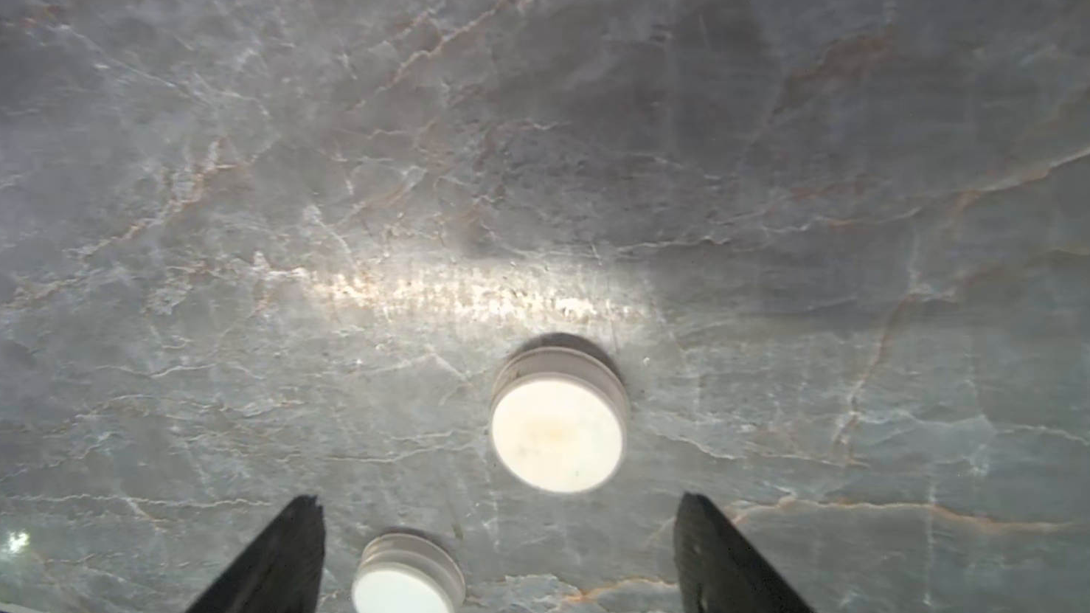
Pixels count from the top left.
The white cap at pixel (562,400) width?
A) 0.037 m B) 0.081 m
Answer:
A)
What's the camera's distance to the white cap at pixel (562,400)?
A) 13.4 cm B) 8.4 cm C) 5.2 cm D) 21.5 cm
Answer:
A)
